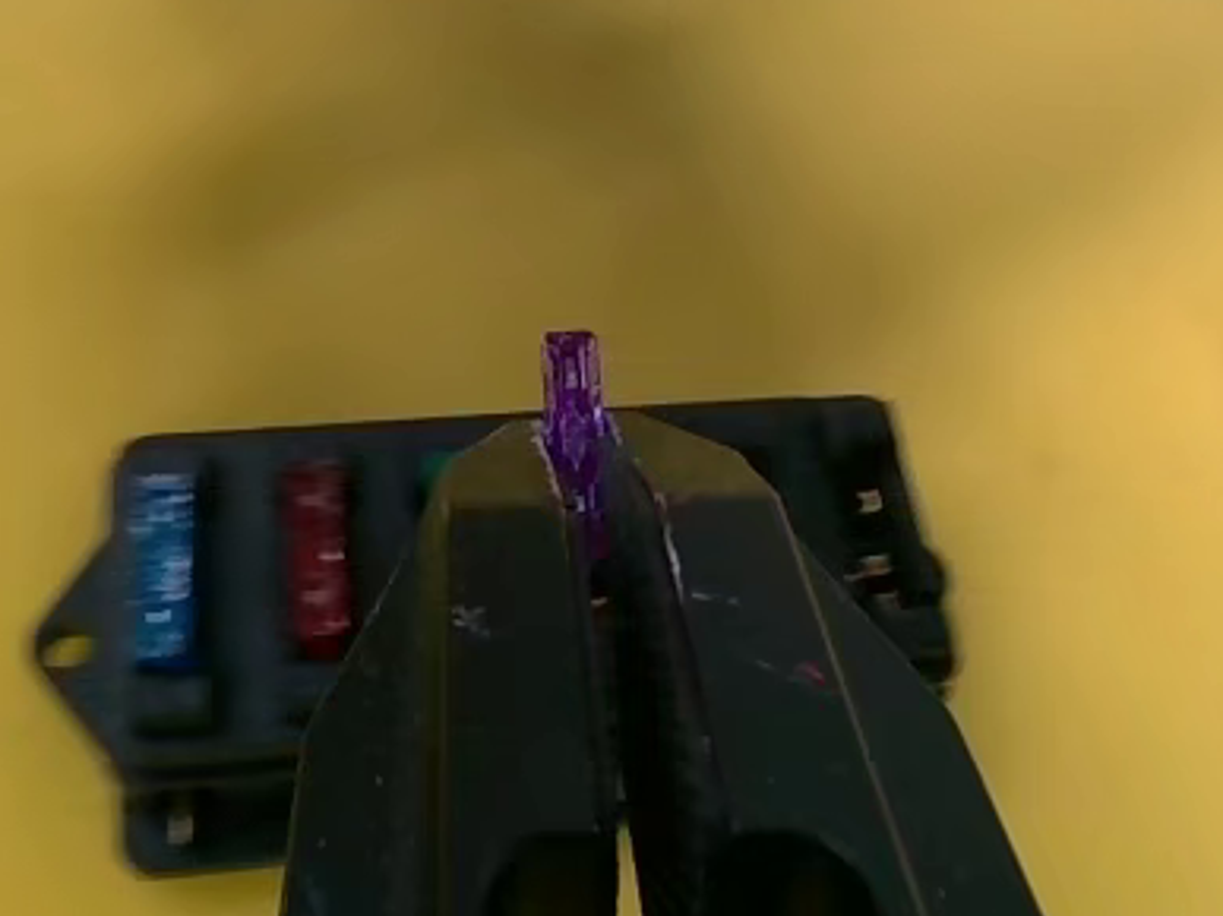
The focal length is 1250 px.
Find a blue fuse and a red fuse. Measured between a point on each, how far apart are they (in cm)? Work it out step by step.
Blue fuse: pixel (159, 497), depth ≈ 13.7 cm
Red fuse: pixel (314, 484), depth ≈ 13.8 cm
Difference across the image ≈ 1.7 cm
Depth difference = 13.8 - 13.7 = 0.1 cm
Total distance = √(difference across the image² + depth difference²) = √(1.7² + 0.1²) = 1.7 cm
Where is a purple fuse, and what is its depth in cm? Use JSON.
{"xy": [573, 390], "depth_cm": 10.7}
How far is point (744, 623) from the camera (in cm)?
6.8
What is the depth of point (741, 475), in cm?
8.1
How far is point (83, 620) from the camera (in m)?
0.138
